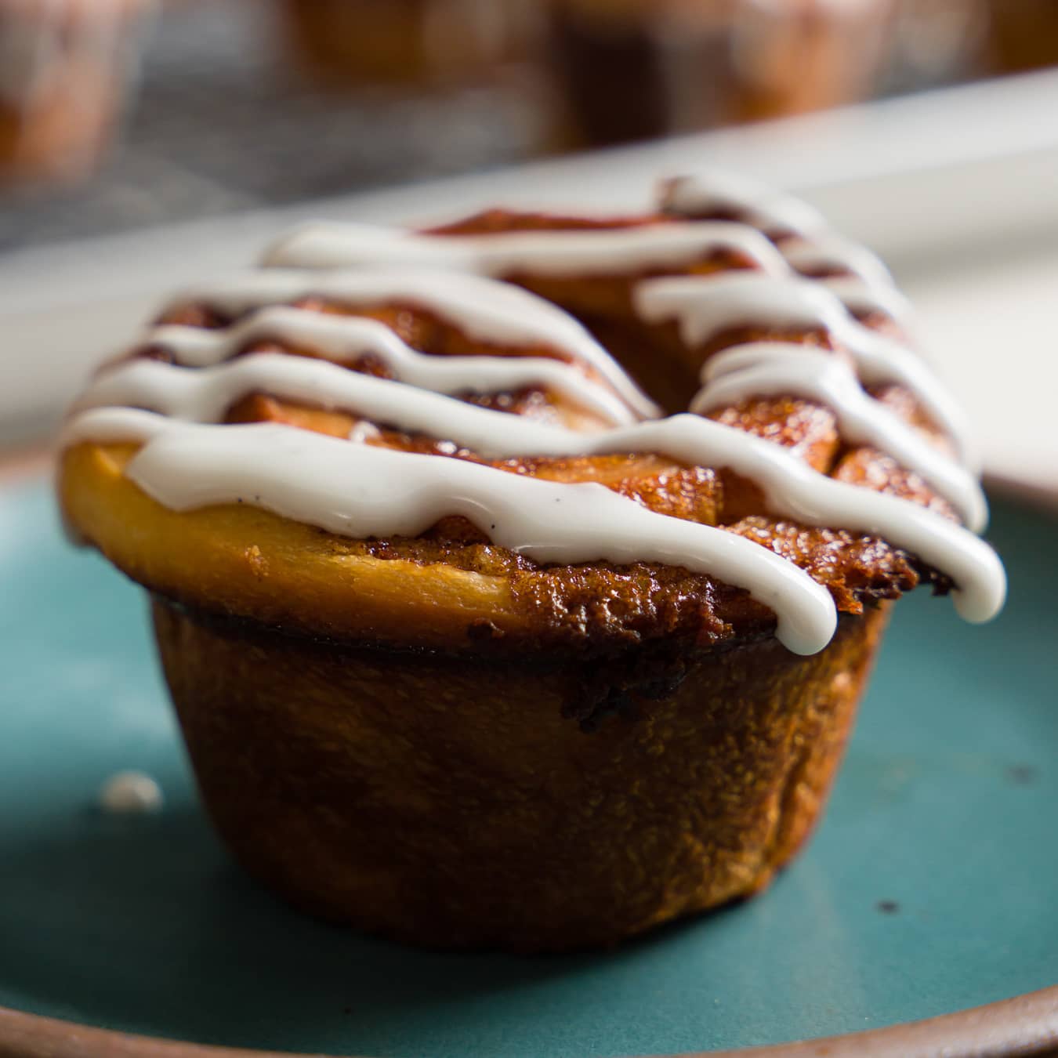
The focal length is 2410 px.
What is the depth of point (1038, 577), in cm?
29.1
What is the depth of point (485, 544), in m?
0.21
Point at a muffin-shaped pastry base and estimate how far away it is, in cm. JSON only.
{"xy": [508, 777], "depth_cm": 22.3}
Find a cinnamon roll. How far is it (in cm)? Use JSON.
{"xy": [529, 552], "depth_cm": 21.1}
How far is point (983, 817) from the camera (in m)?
0.25
